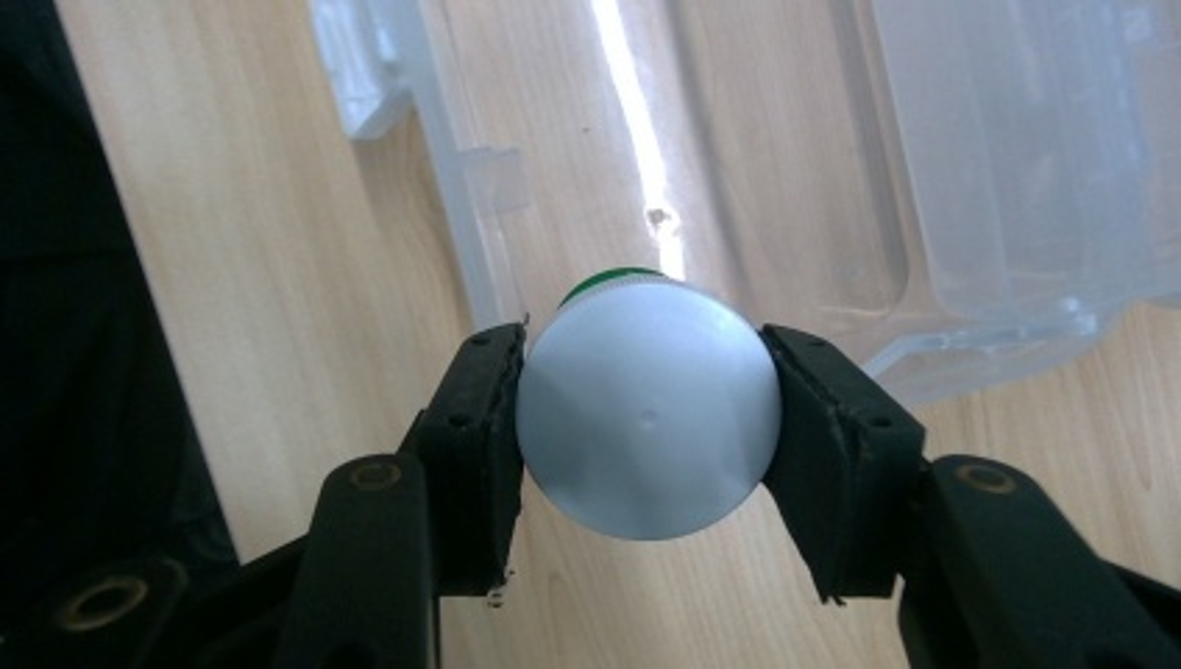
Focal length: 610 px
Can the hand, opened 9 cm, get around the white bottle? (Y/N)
Y.
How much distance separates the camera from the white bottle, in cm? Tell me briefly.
Close to 8.5 cm.
